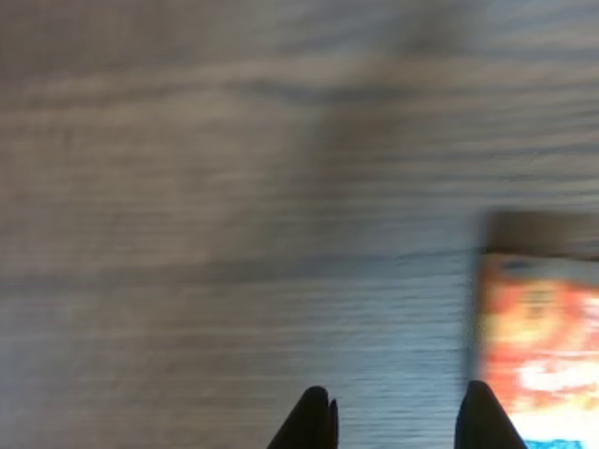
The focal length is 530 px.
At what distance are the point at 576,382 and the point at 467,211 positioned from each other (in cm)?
6.8

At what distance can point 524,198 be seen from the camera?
173 mm

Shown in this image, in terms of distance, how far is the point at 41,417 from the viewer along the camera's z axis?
10.46 inches

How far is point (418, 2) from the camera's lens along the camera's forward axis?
0.161m

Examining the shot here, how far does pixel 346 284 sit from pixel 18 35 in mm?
144

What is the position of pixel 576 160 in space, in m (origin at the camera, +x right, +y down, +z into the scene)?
(0.092, -0.021, 0.164)

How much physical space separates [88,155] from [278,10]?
9.0cm

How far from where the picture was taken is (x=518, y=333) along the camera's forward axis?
163 millimetres

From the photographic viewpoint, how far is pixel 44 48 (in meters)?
0.198

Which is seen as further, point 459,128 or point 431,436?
point 431,436

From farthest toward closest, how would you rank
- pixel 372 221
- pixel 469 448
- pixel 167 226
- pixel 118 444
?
1. pixel 118 444
2. pixel 167 226
3. pixel 372 221
4. pixel 469 448

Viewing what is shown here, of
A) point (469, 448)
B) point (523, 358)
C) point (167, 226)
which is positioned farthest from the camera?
point (167, 226)

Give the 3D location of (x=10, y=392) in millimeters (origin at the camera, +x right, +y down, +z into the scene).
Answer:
(-130, 77, 264)

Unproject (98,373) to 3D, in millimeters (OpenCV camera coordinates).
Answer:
(-86, 65, 247)

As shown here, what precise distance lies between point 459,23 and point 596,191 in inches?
2.85

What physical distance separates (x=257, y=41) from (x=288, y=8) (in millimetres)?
15

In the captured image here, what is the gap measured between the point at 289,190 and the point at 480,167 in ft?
0.223

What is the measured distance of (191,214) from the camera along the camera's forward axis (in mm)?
208

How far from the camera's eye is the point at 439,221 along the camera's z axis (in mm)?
184

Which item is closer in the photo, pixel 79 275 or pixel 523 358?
pixel 523 358

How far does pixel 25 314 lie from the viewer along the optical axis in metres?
0.245

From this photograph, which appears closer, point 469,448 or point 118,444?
point 469,448

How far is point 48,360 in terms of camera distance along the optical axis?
251 millimetres
